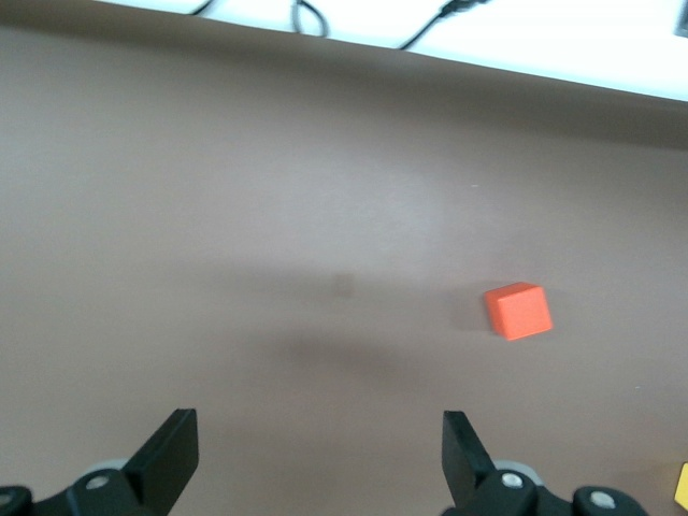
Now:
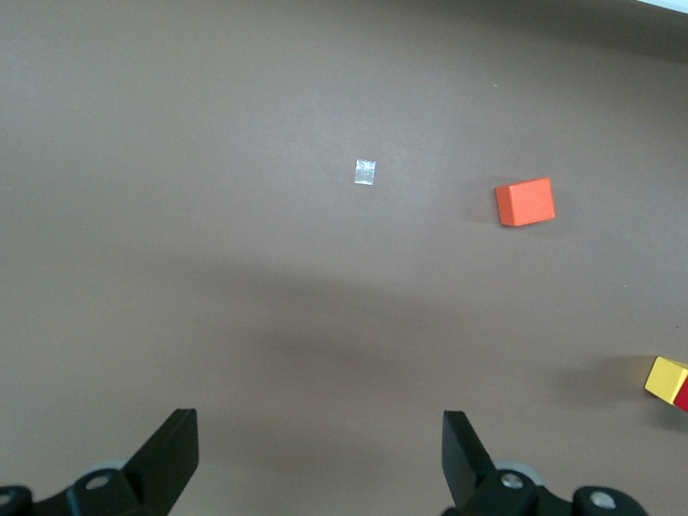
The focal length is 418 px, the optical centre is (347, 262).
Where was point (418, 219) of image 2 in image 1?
[404, 332]
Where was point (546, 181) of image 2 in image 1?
[539, 290]
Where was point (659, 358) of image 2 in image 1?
[685, 465]
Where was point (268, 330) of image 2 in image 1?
[252, 459]
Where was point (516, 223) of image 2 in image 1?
[510, 334]
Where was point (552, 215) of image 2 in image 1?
[548, 326]
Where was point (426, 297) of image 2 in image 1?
[419, 413]
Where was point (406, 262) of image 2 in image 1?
[395, 378]
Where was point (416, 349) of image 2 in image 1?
[414, 470]
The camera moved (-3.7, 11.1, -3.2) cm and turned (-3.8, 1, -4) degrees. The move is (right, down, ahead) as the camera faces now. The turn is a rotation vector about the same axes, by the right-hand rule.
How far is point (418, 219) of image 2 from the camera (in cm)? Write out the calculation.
Same point in image 1: (404, 332)
Lens distortion: small
Corrected for the turn = (404, 332) rotated by (3.8, -1, 4) degrees = (392, 307)
Disparity in y = 307 - 219 = 88 px
Pixels from centre = 307 - 262 = 45 px
Depth = (focal length * move down - pixels from centre * move ahead) / disparity = (418 * 11.1 - 45 * (-3.2)) / 88 = (4639.8 - (-144)) / 88 = 4783.8 / 88 = 54.4 cm
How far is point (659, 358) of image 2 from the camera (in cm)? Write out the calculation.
Same point in image 1: (685, 465)
Lens distortion: small
Corrected for the turn = (685, 465) rotated by (3.8, -1, 4) degrees = (650, 451)
Disparity in y = 451 - 358 = 93 px
Pixels from centre = 451 - 262 = 189 px
Depth = (focal length * move down - pixels from centre * move ahead) / disparity = (418 * 11.1 - 189 * (-3.2)) / 93 = (4639.8 - (-604.8)) / 93 = 5244.6 / 93 = 56.4 cm
